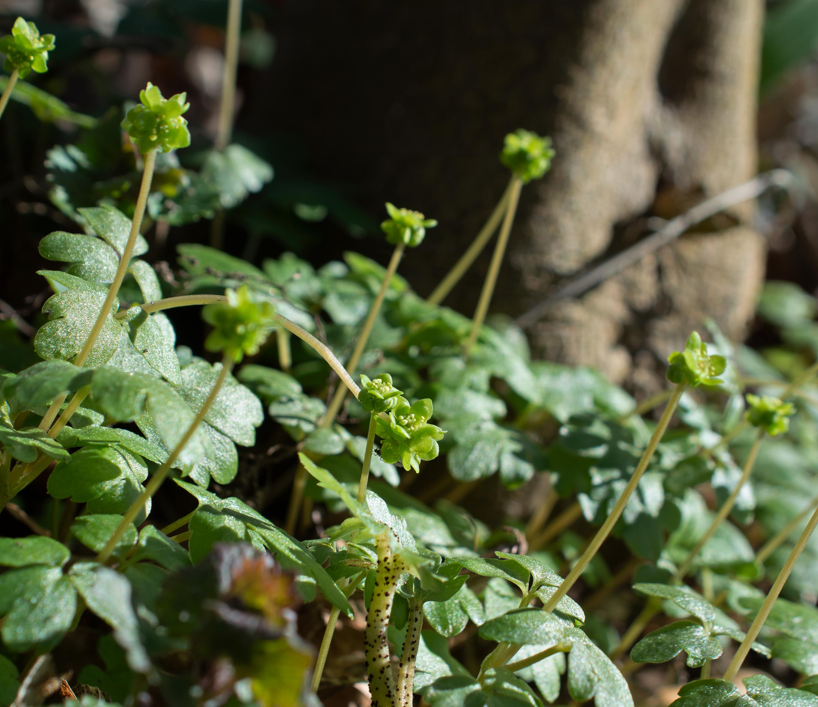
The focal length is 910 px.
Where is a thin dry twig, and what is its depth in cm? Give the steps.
Location: (657, 240)
Edges: (517, 321), (784, 169)
Apparent size = sqrt((784 - 517)**2 + (321 - 169)**2) = 307 px
Actual size ~ 5.7 cm
Distance = focal length * actual size / apparent size = 910 * 5.7 / 307 = 16.9 cm
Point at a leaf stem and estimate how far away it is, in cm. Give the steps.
Location: (620, 502)
Edges: (551, 610), (684, 385)
Apparent size = sqrt((684 - 551)**2 + (610 - 385)**2) = 261 px
Actual size ~ 2.5 cm
Distance = focal length * actual size / apparent size = 910 * 2.5 / 261 = 8.7 cm
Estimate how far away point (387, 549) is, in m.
0.08
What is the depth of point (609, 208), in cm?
16.3
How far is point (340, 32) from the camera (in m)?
0.18
